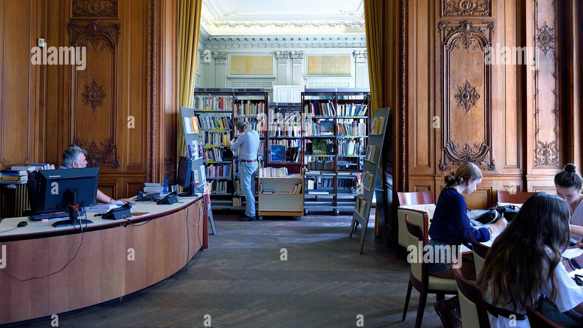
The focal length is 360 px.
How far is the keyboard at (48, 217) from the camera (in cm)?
337.9
